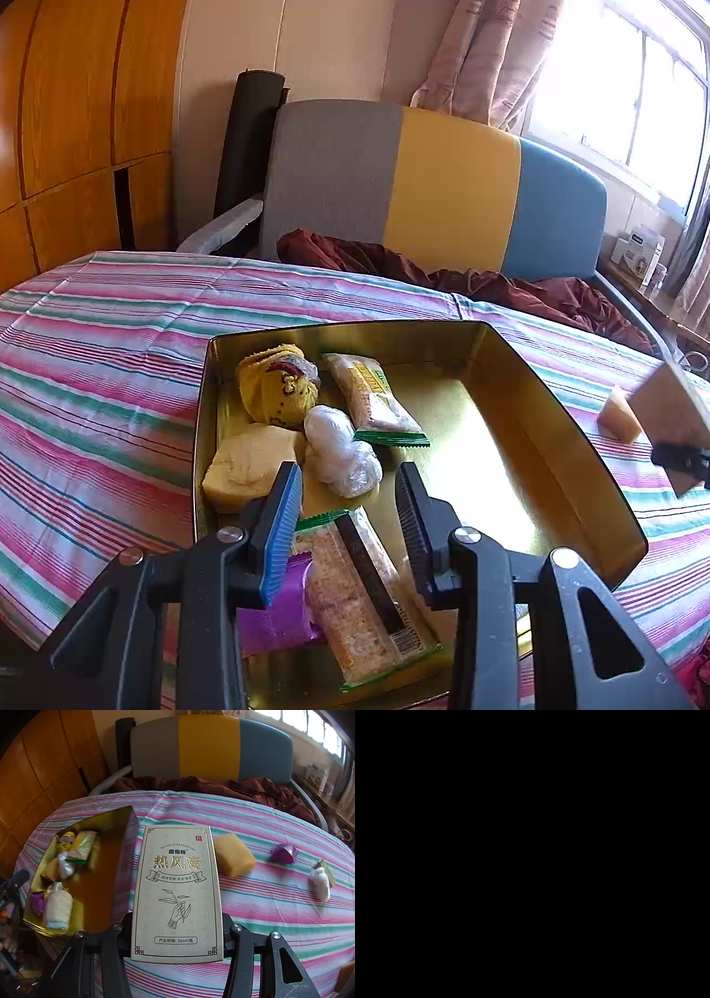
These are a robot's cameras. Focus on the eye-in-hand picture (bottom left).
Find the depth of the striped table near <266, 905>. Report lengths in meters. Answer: 0.178 meters
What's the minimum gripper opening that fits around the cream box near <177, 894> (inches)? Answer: 2.0 inches
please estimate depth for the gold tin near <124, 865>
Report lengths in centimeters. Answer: 19.1 centimeters
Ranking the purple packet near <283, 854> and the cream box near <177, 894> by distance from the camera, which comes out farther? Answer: the purple packet
